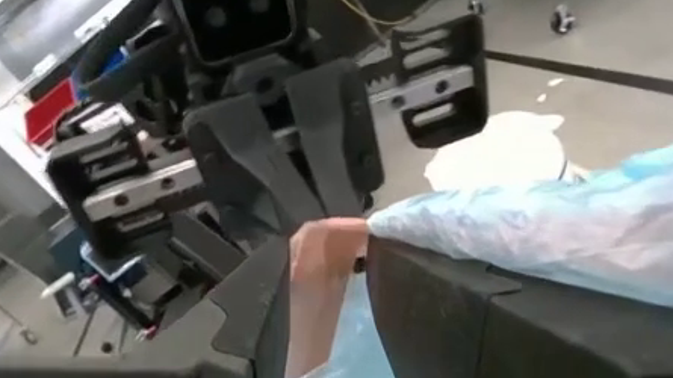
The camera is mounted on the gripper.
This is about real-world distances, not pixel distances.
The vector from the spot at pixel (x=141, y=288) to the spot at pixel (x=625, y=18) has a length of 9 ft.
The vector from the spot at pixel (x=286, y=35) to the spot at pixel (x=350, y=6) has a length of 13 ft.
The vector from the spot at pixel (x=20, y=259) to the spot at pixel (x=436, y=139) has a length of 10 ft.
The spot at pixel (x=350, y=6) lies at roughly 13 ft from the camera.
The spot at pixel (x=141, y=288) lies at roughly 8 ft from the camera.
